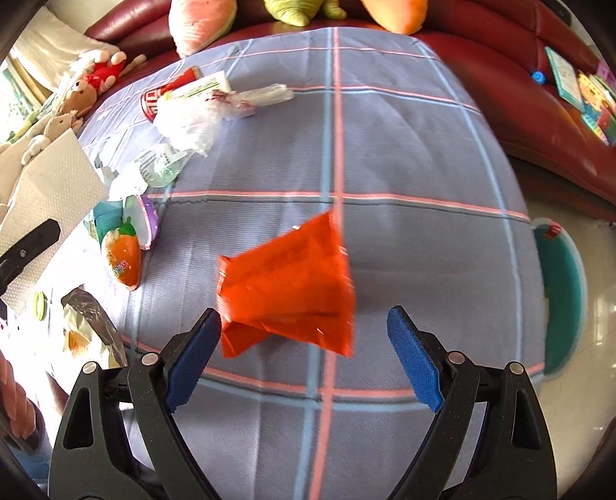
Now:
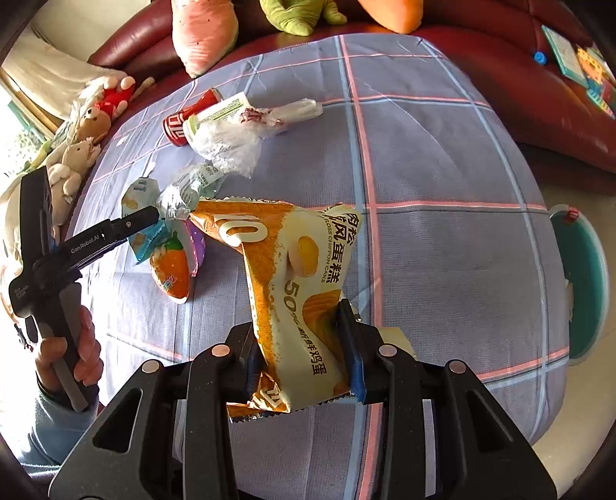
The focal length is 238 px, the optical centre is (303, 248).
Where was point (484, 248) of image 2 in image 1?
[458, 250]
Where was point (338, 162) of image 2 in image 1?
[308, 147]
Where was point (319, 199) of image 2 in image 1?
[282, 184]
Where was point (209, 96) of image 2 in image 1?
[189, 74]
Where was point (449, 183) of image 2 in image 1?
[425, 180]
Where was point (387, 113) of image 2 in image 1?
[368, 104]
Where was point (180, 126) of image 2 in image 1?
[155, 101]
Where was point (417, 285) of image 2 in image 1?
[379, 284]
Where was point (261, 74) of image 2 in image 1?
[247, 57]
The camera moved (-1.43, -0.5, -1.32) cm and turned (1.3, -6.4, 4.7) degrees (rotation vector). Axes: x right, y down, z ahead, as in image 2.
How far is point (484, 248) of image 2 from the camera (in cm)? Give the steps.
Same point in image 1: (458, 250)
Lens distortion: too large to triangulate
Depth by eye ≈ 15.8 cm
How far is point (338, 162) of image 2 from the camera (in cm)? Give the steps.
Same point in image 1: (308, 147)
Lens distortion: too large to triangulate
Depth by eye ≈ 22.3 cm
